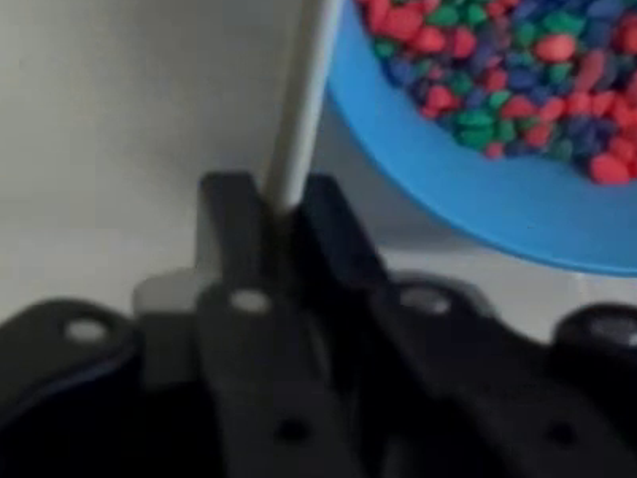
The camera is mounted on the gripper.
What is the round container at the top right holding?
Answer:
It is holding many small red, green and dark blue pebble-like pieces.
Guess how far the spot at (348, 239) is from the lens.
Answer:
15.2 cm
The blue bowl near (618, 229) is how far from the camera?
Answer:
29.6 cm
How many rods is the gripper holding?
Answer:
The gripper is holding one rod.
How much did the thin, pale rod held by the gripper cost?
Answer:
The photo can't show what the rod cost, so I can't tell.
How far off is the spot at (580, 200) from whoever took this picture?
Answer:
29.7 cm
